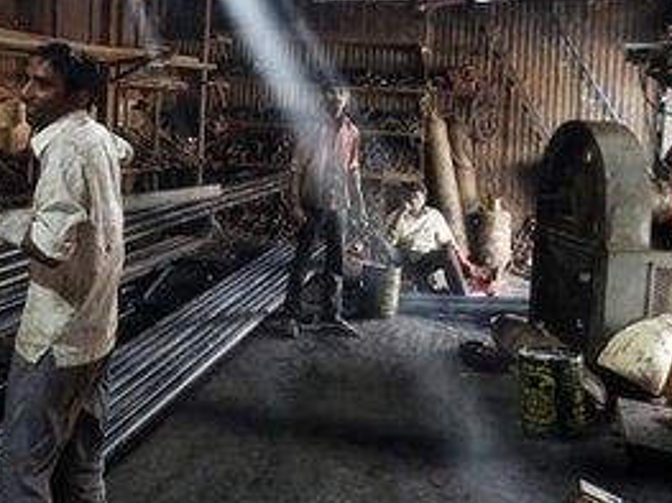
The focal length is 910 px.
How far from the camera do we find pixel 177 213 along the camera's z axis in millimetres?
8800

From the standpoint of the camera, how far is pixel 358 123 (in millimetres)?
14742

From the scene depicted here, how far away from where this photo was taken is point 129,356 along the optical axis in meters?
6.33

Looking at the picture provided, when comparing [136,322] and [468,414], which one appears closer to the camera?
[468,414]

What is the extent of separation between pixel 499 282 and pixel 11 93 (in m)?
6.78

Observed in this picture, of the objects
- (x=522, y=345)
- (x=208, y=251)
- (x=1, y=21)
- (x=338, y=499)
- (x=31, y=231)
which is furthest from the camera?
(x=208, y=251)

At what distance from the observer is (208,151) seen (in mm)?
14783

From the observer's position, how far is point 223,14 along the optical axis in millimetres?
15165

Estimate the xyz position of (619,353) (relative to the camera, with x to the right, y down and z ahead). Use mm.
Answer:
(1936, 712, 6516)

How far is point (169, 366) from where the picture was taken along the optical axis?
6.29 metres

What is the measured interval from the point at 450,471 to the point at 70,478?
2.58 metres

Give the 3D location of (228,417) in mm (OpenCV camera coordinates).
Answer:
(-718, 1102, 5940)

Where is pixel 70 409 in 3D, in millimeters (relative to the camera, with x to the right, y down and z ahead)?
(-955, 569, 3157)

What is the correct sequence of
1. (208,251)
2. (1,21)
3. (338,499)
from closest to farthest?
1. (338,499)
2. (1,21)
3. (208,251)

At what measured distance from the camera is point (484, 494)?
197 inches

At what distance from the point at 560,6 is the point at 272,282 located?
24.8ft

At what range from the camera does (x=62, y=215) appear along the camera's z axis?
2965 mm

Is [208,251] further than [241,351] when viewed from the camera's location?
Yes

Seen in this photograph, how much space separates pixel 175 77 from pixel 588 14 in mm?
6507

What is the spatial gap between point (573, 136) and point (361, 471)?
13.0 feet

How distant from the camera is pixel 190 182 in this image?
12.8m

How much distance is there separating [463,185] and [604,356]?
807cm

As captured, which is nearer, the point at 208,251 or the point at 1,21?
the point at 1,21
